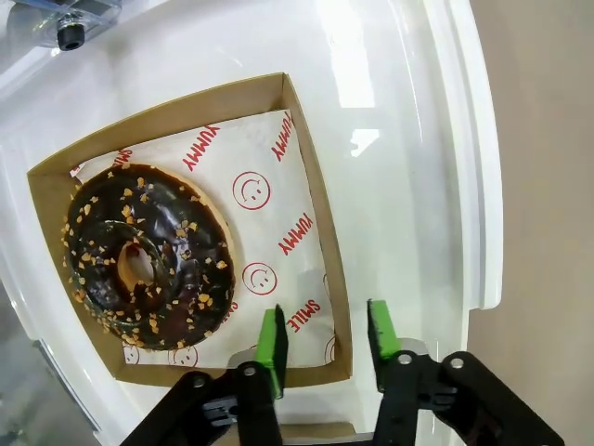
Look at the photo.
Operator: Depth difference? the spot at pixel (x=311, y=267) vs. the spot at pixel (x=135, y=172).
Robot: 2.5 centimeters
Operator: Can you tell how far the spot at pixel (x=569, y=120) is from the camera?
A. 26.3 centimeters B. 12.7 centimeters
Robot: B
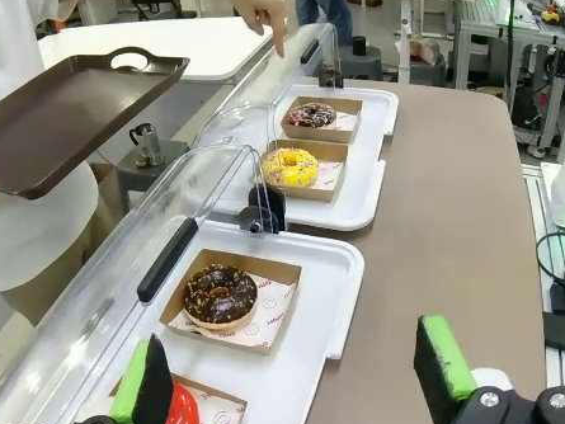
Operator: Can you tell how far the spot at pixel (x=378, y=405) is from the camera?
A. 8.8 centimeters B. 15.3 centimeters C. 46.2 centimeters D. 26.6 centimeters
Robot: C
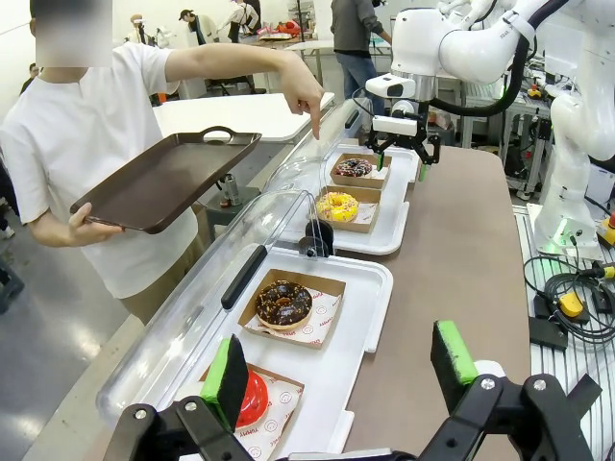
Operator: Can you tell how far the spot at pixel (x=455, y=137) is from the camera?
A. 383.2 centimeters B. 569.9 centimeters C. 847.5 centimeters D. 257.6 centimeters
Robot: D
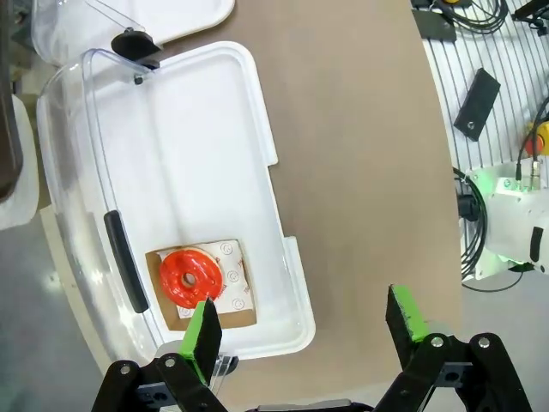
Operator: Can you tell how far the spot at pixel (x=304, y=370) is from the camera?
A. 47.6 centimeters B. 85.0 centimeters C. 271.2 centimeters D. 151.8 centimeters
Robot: A
